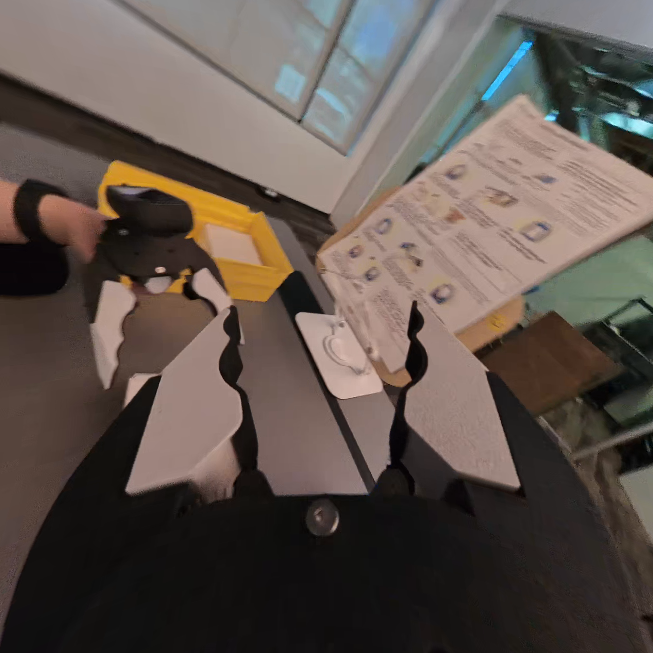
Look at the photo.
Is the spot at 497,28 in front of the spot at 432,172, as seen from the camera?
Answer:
no
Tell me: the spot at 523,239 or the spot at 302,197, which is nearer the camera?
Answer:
spot at 523,239
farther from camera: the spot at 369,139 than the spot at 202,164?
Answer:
yes
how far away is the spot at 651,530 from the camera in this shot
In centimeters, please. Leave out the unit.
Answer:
271
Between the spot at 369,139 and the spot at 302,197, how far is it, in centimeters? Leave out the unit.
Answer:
102
